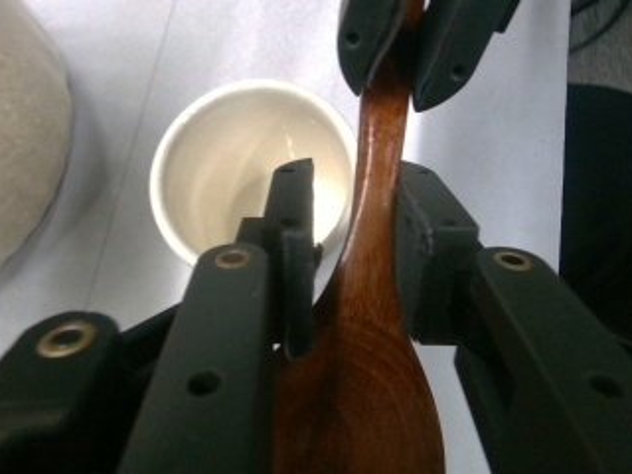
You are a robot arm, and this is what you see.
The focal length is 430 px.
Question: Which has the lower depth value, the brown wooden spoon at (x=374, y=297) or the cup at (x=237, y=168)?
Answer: brown wooden spoon

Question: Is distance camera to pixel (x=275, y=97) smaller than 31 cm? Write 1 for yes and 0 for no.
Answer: 1

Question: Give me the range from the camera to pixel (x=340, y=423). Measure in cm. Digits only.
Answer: 8

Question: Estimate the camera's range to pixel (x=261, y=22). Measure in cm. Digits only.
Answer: 22

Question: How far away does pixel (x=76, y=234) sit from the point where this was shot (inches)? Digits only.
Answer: 8

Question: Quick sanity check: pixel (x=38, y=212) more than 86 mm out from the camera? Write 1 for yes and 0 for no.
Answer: 1

